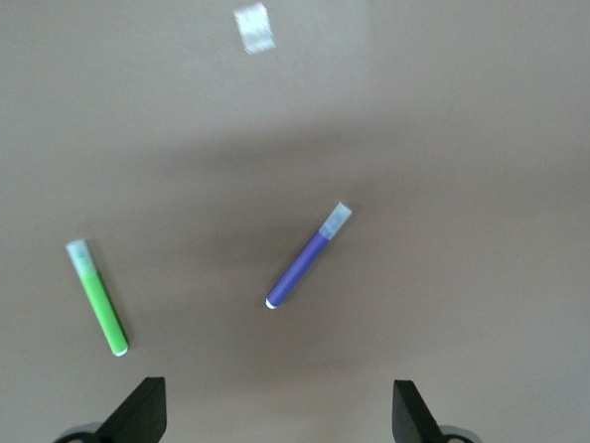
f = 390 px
> Does the ray from the fingers go within 0.037 m of the purple pen at column 338, row 218? (yes/no)
no
